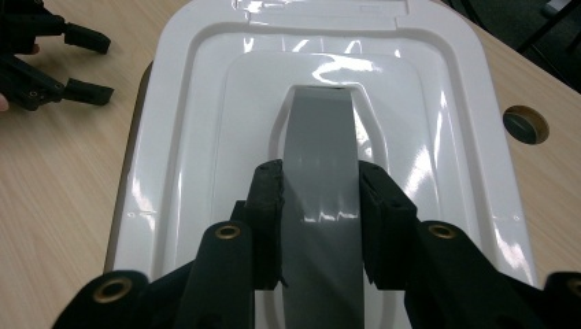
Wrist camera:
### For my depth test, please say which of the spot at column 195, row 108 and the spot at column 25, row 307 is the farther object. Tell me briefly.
Farther: the spot at column 25, row 307

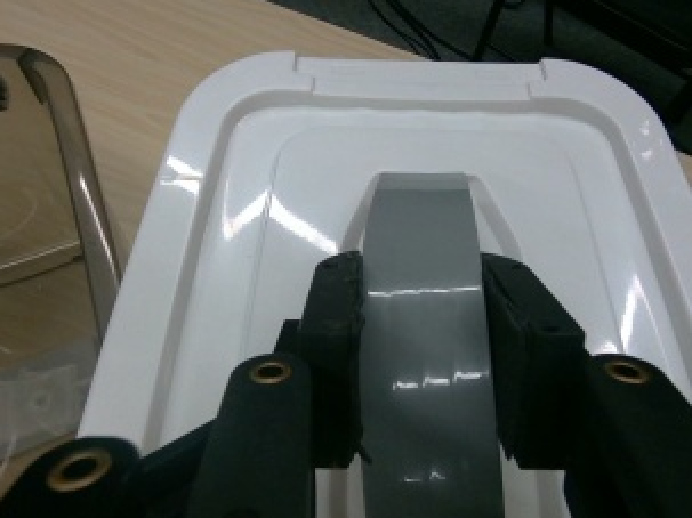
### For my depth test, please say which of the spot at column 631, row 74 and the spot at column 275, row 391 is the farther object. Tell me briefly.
Farther: the spot at column 631, row 74

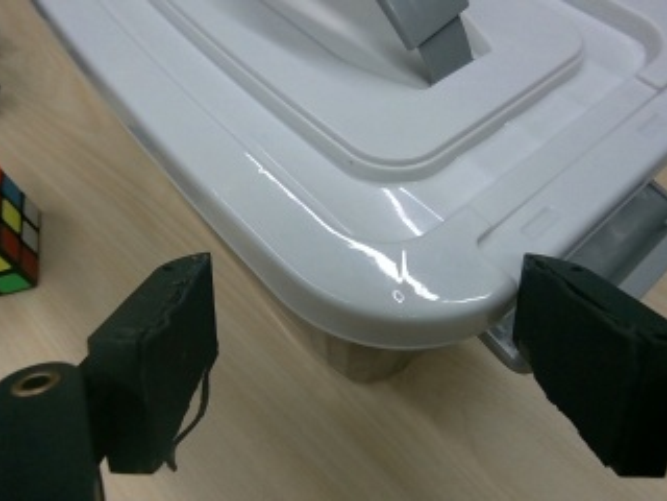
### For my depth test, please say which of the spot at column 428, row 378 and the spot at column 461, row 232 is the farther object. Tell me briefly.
Farther: the spot at column 428, row 378

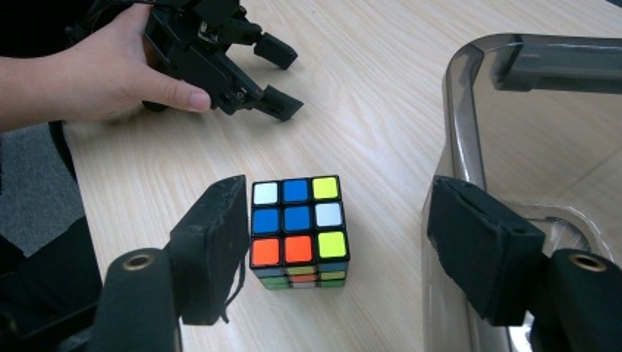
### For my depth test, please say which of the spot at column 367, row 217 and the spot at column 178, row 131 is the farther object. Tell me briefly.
Farther: the spot at column 178, row 131

